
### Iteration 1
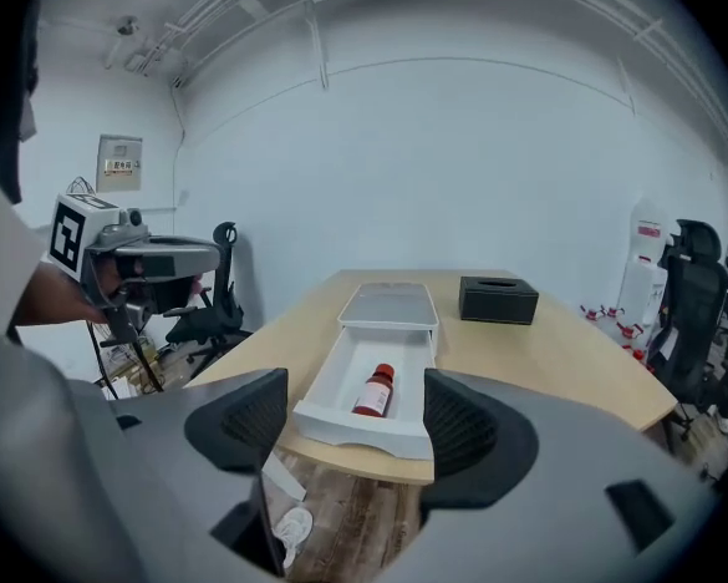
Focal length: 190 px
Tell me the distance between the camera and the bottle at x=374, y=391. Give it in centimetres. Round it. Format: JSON {"result_cm": 24}
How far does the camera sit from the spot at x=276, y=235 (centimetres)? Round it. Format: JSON {"result_cm": 124}
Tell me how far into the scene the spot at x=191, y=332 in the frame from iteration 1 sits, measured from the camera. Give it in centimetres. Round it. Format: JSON {"result_cm": 100}

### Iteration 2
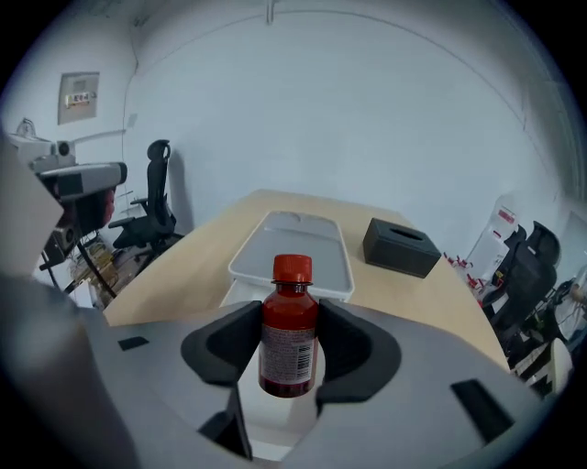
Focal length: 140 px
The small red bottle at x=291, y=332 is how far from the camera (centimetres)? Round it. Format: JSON {"result_cm": 8}
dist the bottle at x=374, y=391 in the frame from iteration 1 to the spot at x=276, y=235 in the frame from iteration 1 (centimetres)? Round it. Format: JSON {"result_cm": 131}
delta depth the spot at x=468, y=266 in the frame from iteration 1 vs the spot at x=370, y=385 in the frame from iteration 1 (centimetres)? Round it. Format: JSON {"result_cm": 79}
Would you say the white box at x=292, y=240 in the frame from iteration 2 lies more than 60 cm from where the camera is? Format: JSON {"result": false}
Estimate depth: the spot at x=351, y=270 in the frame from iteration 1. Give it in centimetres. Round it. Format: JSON {"result_cm": 119}
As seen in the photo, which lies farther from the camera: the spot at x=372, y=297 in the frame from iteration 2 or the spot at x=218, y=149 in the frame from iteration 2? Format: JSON {"result": "spot at x=218, y=149 in the frame from iteration 2"}
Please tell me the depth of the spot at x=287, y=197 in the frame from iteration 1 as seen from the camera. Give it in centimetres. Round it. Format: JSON {"result_cm": 113}
